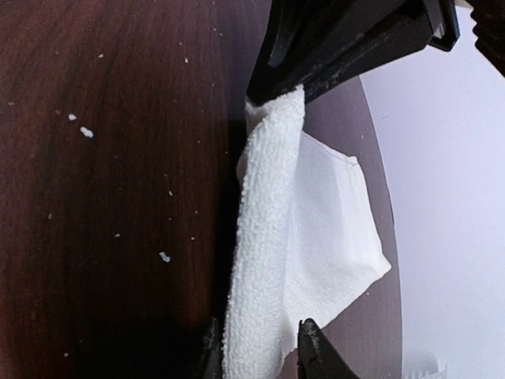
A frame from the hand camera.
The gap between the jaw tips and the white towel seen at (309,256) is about 0.07 m.
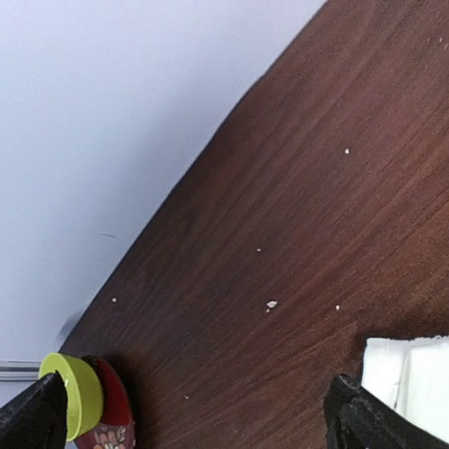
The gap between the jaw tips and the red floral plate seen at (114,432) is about 0.31 m.
